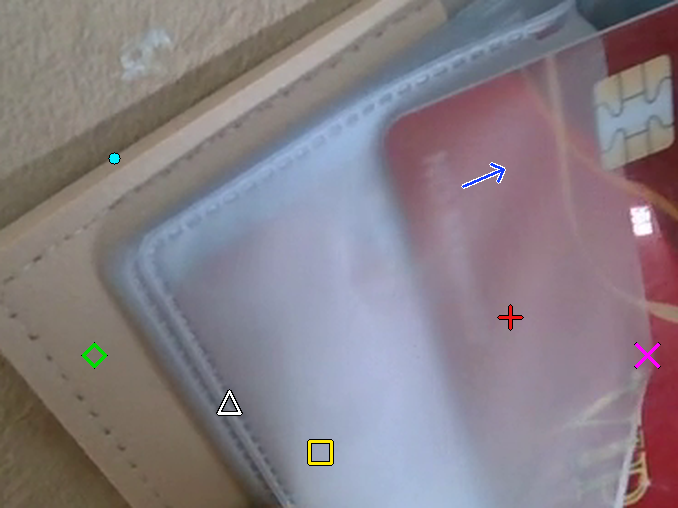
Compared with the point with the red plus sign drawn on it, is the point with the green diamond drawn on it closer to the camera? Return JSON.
{"answer": true}
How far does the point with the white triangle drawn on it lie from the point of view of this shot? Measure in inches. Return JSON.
{"answer_in": 3}
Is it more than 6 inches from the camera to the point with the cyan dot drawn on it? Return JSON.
{"answer": false}
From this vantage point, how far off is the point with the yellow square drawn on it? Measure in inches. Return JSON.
{"answer_in": 3}
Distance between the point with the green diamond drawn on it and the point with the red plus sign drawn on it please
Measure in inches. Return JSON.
{"answer_in": 2}
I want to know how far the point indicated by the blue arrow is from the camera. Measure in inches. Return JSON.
{"answer_in": 3}
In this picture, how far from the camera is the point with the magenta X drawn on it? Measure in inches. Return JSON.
{"answer_in": 4}
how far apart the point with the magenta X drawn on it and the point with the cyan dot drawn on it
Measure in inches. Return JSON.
{"answer_in": 3}
